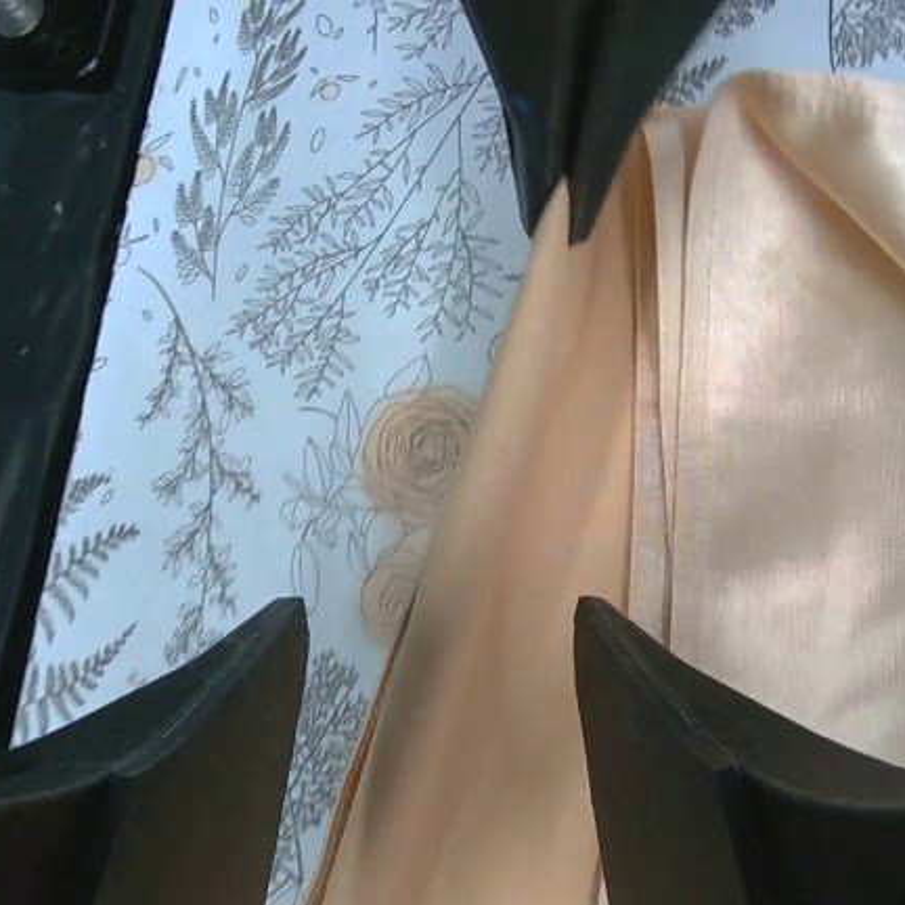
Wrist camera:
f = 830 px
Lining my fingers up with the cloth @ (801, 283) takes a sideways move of 9.0 centimetres right.
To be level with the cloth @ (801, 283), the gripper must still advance 9.3 centimetres.
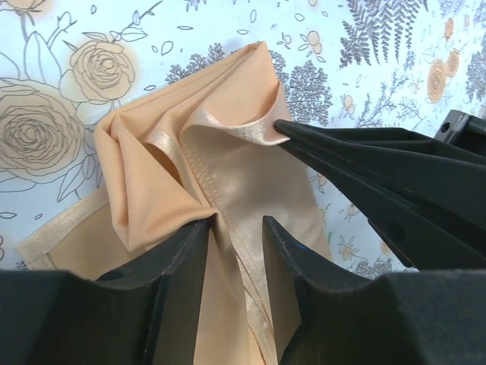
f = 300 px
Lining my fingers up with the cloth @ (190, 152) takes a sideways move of 2.4 centimetres left.
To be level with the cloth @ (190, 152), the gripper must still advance 3.3 centimetres.
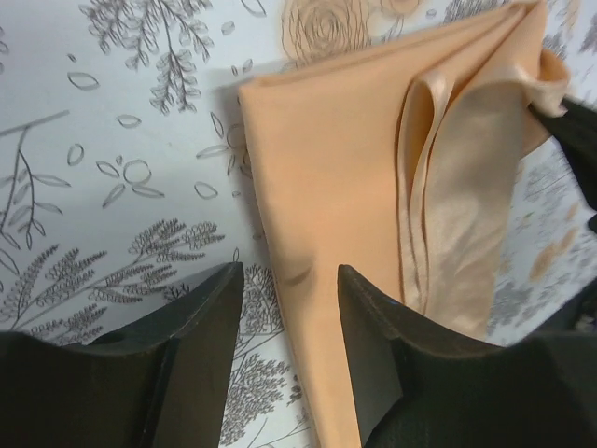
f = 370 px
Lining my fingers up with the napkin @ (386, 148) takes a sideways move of 4.5 centimetres right.
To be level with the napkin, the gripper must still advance 5.3 centimetres.
